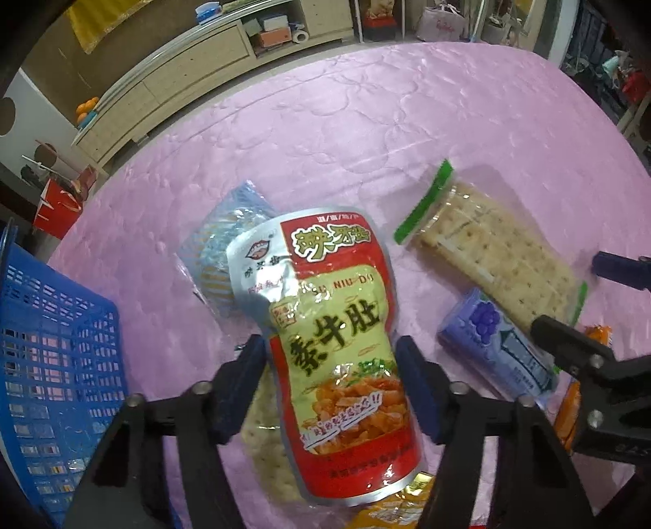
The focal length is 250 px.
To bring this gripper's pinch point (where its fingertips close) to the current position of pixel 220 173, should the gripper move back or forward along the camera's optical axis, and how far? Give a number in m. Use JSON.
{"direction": "forward", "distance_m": 0.042}

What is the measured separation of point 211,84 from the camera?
91.9 cm

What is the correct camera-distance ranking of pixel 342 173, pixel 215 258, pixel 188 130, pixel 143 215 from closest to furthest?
pixel 215 258
pixel 342 173
pixel 143 215
pixel 188 130

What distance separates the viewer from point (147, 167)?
0.202 meters

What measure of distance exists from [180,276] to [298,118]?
0.506 ft

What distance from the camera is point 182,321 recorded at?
0.140m

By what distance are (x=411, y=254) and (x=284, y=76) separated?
238 mm

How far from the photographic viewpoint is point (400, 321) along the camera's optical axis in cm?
12.1

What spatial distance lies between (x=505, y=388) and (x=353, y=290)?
88 millimetres

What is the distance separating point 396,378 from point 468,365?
0.048 meters

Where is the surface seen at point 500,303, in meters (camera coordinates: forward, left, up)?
(0.100, -0.084, -0.015)

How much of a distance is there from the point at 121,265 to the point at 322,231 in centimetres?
19.3

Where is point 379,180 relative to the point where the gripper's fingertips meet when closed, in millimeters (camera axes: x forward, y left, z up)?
(17, -32, 93)

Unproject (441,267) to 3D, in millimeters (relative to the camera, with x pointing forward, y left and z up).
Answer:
(125, -60, 3)

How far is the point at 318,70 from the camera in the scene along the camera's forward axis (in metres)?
0.200

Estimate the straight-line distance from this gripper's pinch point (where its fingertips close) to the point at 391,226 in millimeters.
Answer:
71

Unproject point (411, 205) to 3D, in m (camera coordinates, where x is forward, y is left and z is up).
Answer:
(0.139, -0.049, 0.040)

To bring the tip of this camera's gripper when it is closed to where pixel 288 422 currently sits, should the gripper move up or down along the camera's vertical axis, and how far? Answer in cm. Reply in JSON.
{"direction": "down", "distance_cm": 2.7}

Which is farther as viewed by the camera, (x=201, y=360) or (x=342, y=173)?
(x=342, y=173)

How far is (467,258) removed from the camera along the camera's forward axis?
110 mm

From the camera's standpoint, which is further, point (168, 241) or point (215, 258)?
point (168, 241)

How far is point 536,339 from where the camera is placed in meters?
0.087

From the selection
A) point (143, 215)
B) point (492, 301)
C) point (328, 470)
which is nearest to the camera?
point (328, 470)

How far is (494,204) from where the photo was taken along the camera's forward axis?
0.118 meters

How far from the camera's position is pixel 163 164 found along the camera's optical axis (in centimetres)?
19.5

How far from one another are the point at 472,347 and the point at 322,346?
66 millimetres

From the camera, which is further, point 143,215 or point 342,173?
point 143,215
